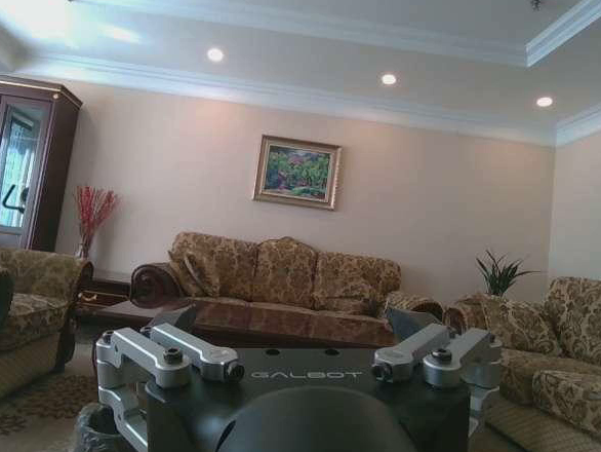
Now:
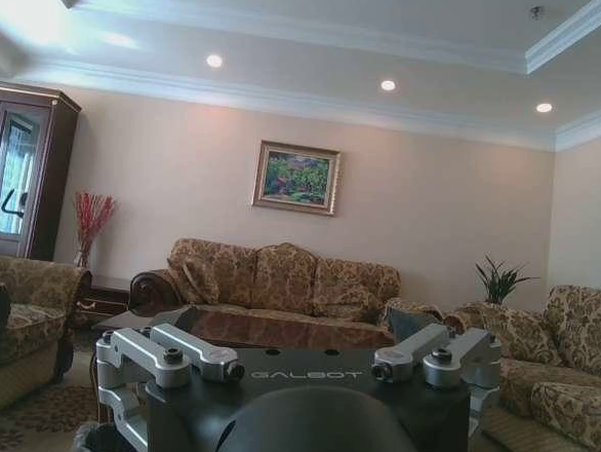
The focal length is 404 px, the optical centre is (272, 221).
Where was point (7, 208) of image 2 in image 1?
[8, 203]
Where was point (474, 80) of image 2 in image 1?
[474, 74]
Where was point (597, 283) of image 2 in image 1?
[597, 274]
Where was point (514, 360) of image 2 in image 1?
[515, 350]
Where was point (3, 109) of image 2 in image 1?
[4, 102]
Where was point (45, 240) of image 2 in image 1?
[46, 234]
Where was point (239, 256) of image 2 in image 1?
[240, 249]
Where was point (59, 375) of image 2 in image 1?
[61, 365]
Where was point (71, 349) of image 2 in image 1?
[72, 341]
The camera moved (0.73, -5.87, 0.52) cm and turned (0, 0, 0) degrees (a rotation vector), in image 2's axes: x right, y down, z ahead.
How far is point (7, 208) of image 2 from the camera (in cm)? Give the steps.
Same point in image 1: (8, 203)
Lens distortion: small
Without the rotation = (8, 203) rotated by (0, 0, 0) degrees = (8, 203)
Parallax in y = 203 - 208 = -5 px, too small to triangulate
Estimated depth ≈ 347.1 cm
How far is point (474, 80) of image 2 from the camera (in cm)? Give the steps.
Same point in image 1: (474, 74)
Lens distortion: small
Without the rotation = (474, 74) rotated by (0, 0, 0) degrees = (474, 74)
Parallax in y = 74 - 80 = -6 px, too small to triangulate
Estimated depth ≈ 327.1 cm
